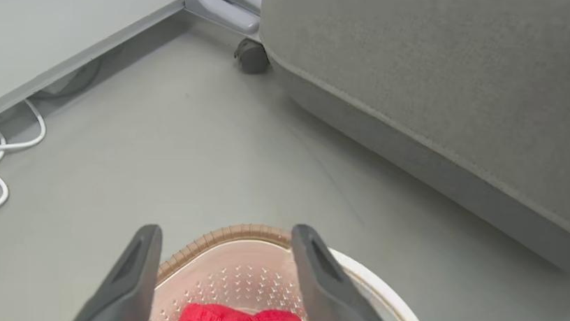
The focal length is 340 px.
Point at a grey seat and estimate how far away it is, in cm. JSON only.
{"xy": [497, 73], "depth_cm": 27.0}
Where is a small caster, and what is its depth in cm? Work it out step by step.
Location: (251, 56)
Opposite edges: (243, 40), (259, 72)
Size in pixels = √((259 − 243)² + (72 − 40)²) = 36 px
Real size ≈ 6.0 cm
Depth = focal length × real size / size in pixels = 340 × 6.0 / 36 = 56.7 cm
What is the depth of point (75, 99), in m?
0.569
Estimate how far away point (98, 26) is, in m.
0.509
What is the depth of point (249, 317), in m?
0.294
